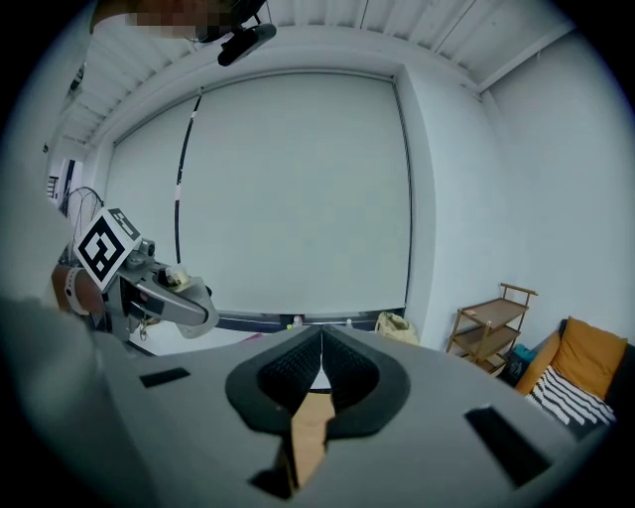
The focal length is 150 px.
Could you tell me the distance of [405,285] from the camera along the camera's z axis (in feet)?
3.271

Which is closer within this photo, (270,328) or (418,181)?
(418,181)

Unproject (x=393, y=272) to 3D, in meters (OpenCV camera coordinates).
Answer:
(0.512, 0.128, 0.980)

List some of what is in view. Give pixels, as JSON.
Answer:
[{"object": "wooden shelf trolley", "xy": [493, 327]}]

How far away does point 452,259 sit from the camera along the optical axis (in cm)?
76.7

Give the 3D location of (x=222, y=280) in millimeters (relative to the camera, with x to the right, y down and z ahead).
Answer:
(-669, 182, 925)

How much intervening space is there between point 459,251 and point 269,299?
129.5cm

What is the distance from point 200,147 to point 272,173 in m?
0.671

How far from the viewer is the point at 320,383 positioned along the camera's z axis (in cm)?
82.4

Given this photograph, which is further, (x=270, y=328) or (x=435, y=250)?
(x=270, y=328)

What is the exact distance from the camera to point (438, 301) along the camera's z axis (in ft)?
2.604

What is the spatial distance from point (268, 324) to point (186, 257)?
2.671ft

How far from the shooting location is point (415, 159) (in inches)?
33.51

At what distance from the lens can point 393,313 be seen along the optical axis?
41.28 inches

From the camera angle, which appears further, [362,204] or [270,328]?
[270,328]

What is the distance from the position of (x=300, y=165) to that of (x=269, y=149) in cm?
24.7

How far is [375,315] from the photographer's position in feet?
3.947

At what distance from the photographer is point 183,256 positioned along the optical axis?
894mm
